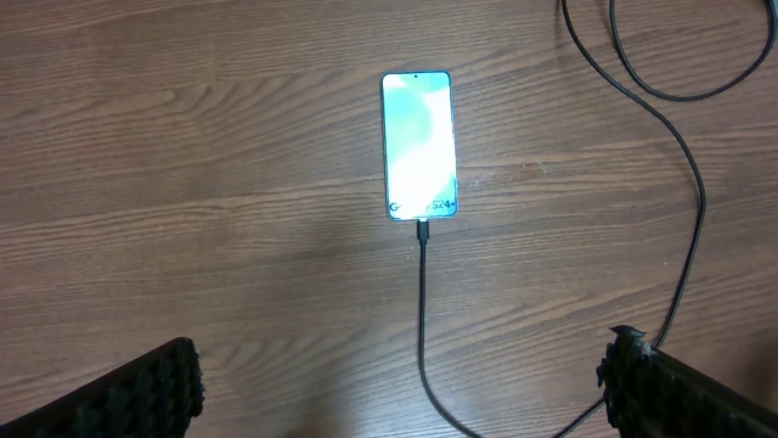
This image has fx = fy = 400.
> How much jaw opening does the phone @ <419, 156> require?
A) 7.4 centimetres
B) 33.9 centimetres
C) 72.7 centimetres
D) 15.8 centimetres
A
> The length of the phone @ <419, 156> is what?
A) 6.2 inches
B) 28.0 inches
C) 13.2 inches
A
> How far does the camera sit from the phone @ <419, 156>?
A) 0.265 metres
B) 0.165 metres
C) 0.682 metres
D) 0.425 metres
D
